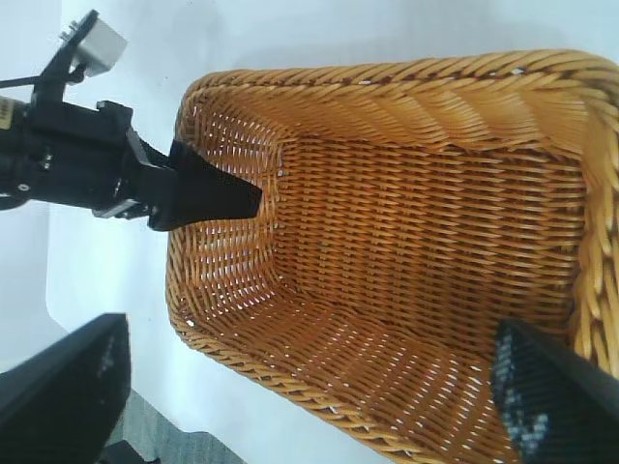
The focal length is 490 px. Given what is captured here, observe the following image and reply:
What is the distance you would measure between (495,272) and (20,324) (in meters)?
0.731

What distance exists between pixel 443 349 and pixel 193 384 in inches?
11.39

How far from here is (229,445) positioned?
18.27 inches

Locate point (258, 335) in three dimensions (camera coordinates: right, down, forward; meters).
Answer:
(-0.037, 0.080, 0.344)

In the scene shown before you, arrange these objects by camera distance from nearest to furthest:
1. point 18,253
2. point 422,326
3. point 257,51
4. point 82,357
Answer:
point 82,357, point 422,326, point 257,51, point 18,253

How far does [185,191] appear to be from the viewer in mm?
302

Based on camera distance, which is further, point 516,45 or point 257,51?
point 257,51

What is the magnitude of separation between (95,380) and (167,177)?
0.196 meters

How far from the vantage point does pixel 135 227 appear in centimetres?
56.8

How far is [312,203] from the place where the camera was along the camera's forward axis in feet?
1.219

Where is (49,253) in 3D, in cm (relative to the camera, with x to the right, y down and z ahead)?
(-37.6, 4.7, 71.7)

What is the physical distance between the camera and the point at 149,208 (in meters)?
0.289

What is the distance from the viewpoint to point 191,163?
0.310m

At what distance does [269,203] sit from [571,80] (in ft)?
0.819

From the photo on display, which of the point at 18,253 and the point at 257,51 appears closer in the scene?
the point at 257,51

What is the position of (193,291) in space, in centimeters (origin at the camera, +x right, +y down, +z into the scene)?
(-8.9, 5.2, 37.1)

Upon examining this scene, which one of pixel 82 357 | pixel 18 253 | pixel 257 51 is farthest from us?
pixel 18 253

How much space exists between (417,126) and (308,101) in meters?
0.064

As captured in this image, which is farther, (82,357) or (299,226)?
(299,226)

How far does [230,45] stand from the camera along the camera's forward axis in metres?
0.436

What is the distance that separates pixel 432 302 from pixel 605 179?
154 mm

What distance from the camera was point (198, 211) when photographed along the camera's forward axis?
315mm

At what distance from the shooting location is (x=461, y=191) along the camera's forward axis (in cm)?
29.8
